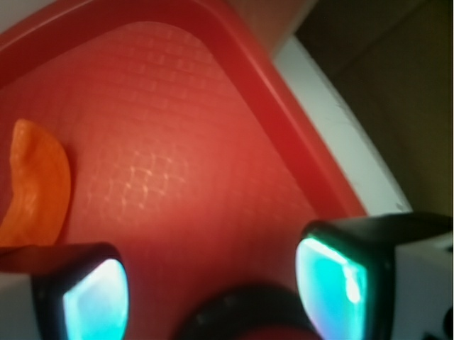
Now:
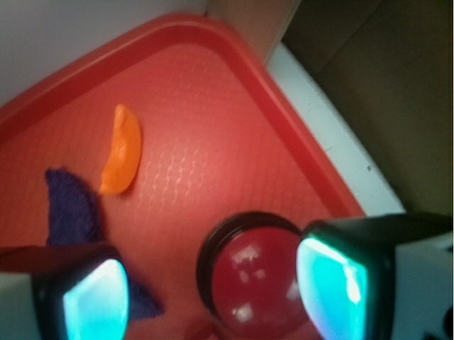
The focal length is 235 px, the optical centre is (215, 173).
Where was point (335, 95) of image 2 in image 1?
[359, 107]
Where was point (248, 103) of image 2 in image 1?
[245, 116]
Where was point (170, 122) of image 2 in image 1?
[122, 144]
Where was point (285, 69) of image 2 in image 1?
[296, 68]
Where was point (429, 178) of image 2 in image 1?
out of view
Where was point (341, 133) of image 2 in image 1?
[369, 161]
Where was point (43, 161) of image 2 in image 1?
out of view
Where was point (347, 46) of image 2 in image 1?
[386, 41]
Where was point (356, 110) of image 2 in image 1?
[388, 129]
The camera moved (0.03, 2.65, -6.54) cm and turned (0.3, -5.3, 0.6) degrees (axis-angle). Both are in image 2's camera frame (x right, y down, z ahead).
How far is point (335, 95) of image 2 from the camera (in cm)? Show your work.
Match in image 1: (359, 107)
Lens distortion: too large to triangulate
Depth: about 20.5 cm
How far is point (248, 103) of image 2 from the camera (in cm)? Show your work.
Match in image 1: (245, 116)
Lens distortion: small
Corrected for the turn = (245, 116) rotated by (-0.3, 5.3, -0.6) degrees = (267, 116)
Disparity in x = 267 - 248 = 19 px
Pixels from centre = 267 - 215 = 52 px
Depth = (focal length * move right - pixels from centre * move ahead) / disparity = (235 * 0.03 - 52 * (-6.54)) / 19 = (7.05 - (-340.08)) / 19 = 347.13 / 19 = 18.3 cm
